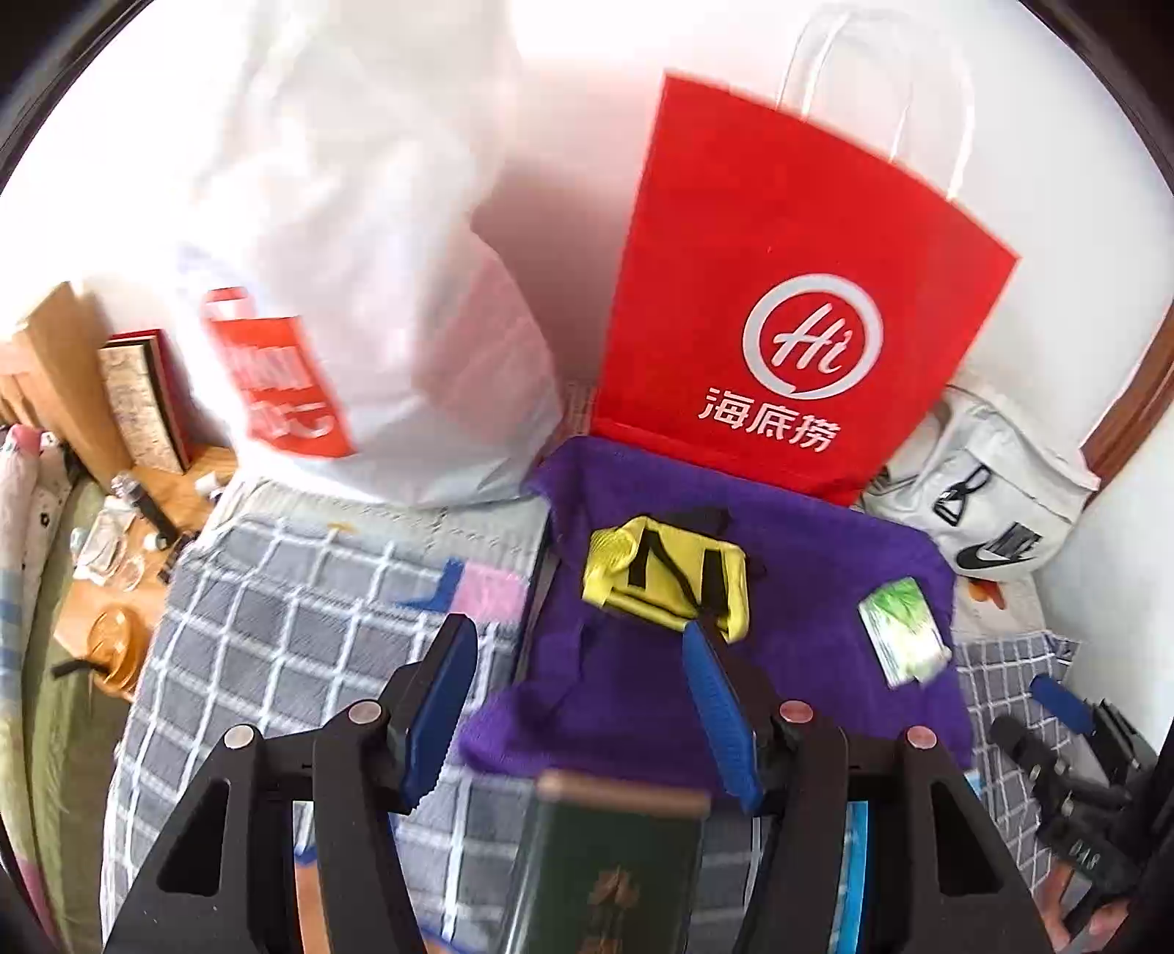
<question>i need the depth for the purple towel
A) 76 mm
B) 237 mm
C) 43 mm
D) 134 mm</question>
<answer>B)</answer>
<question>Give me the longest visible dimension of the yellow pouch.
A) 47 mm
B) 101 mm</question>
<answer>B)</answer>
